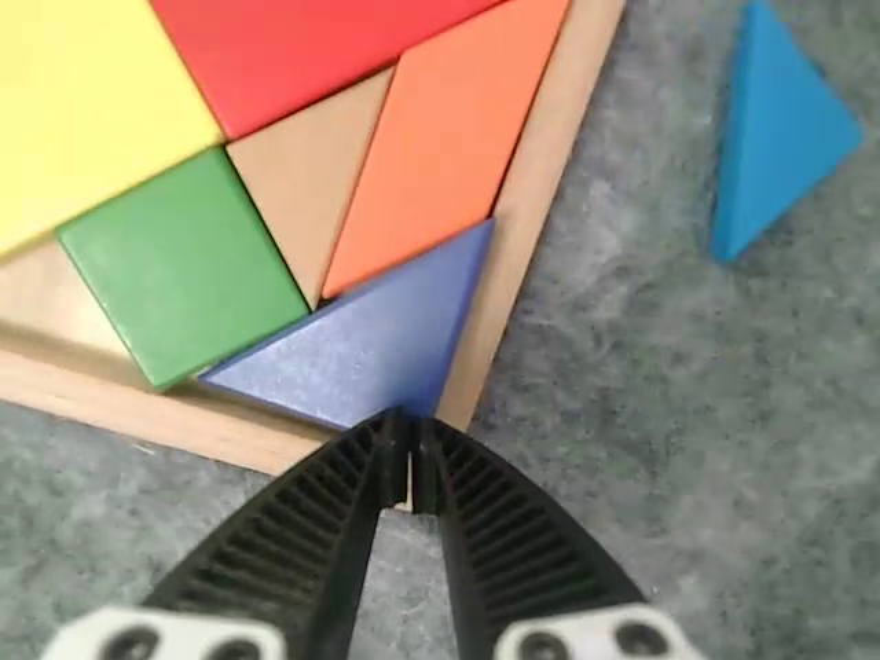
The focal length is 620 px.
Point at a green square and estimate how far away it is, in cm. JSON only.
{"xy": [180, 263], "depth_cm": 12.0}
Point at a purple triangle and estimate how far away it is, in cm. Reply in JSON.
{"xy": [365, 351], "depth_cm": 12.4}
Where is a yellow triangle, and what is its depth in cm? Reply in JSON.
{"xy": [83, 96], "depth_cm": 11.4}
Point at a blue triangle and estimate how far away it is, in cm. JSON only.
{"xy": [777, 124], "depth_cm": 11.8}
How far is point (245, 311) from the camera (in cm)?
12.2
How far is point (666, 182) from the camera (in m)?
0.13
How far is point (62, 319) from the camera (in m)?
0.13
